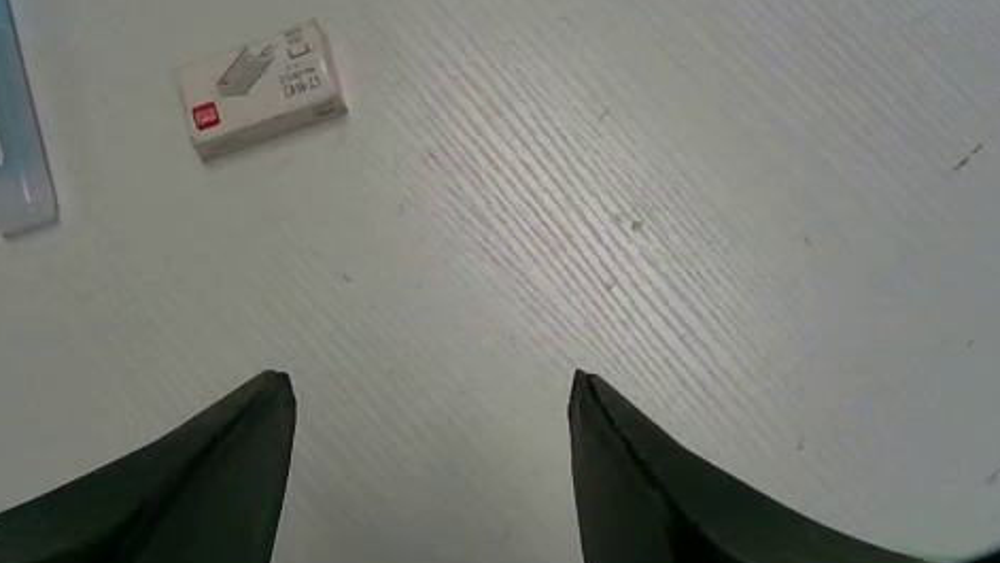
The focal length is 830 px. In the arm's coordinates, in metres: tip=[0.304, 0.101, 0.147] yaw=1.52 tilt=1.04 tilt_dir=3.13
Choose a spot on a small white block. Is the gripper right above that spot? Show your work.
Small white block: pixel (268, 88)
Going straight down, the gripper lands at: (470, 409)
Error right in the picture ~ -0.070 m
Error up in the picture ~ 0.108 m
Picture right, in the arm's axes = (cos(yaw), sin(yaw)) = (cos(1.52), sin(1.52)) = (0.051, 0.999)
Picture up, in the arm's axes = (-sin(yaw), cos(yaw)) = (-0.999, 0.051)
Move = error right * picture right + error up * picture up = -0.070 * (0.051, 0.999) + 0.108 * (-0.999, 0.051) = (-0.111, -0.064) m
Target = tip + move = (0.304, 0.101) + (-0.111, -0.064) = (0.193, 0.037) m
Distance to move = sqrt((-0.111)**2 + (-0.064)**2) = 0.128 m
Lined up (within 0.02 m)? 0.128 >= 0.02, so no
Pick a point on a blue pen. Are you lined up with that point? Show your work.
Blue pen: pixel (20, 202)
Going straight down, the gripper lands at: (470, 409)
Error right in the picture ~ -0.162 m
Error up in the picture ~ 0.071 m
Picture right, in the arm's axes = (cos(yaw), sin(yaw)) = (cos(1.52), sin(1.52)) = (0.051, 0.999)
Picture up, in the arm's axes = (-sin(yaw), cos(yaw)) = (-0.999, 0.051)
Move = error right * picture right + error up * picture up = -0.162 * (0.051, 0.999) + 0.071 * (-0.999, 0.051) = (-0.079, -0.158) m
Target = tip + move = (0.304, 0.101) + (-0.079, -0.158) = (0.225, -0.057) m
Distance to move = sqrt((-0.079)**2 + (-0.158)**2) = 0.177 m
Lined up (within 0.02 m)? 0.177 >= 0.02, so no
